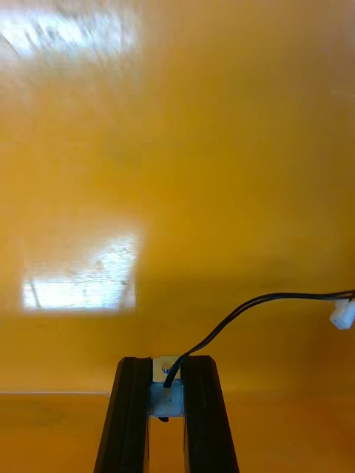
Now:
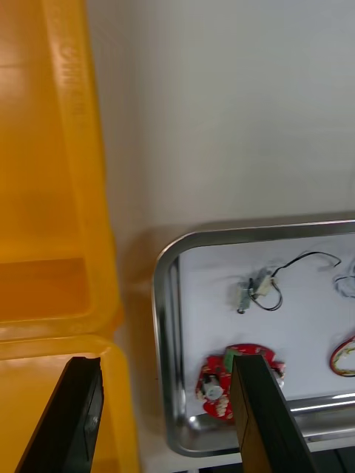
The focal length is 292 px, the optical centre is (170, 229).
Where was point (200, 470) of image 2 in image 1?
out of view
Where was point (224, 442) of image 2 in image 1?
out of view
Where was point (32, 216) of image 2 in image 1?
[309, 339]
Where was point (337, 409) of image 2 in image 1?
out of view
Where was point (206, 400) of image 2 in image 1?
out of view
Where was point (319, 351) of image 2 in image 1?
out of view
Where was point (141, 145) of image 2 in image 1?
out of view
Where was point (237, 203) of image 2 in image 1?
out of view
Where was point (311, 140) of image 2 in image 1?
out of view
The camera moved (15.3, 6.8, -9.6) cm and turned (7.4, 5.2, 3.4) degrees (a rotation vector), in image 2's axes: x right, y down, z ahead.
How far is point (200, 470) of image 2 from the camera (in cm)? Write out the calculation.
In image 1: out of view, so can't triangulate
Estimated depth ≈ 35.1 cm
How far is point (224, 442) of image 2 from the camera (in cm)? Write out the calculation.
In image 1: out of view, so can't triangulate
Estimated depth ≈ 30.3 cm
